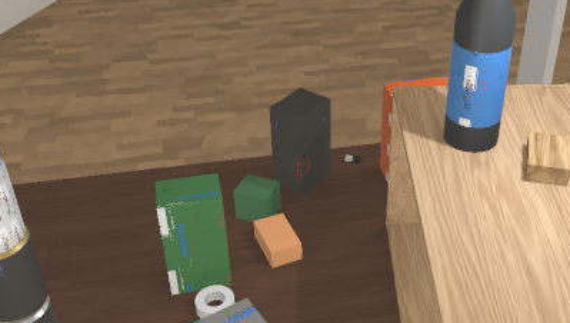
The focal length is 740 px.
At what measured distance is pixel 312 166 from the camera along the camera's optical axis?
1361mm

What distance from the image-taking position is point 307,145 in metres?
1.323

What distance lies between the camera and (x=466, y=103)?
0.942 m

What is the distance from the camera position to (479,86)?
0.922 metres

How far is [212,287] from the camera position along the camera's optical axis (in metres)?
1.162

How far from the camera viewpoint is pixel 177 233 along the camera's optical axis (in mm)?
1111

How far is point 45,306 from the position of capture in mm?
975

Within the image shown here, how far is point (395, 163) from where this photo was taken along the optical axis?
120.4cm

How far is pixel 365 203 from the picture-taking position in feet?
4.413

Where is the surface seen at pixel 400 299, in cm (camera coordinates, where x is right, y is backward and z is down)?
(18.0, -113.3, 21.4)
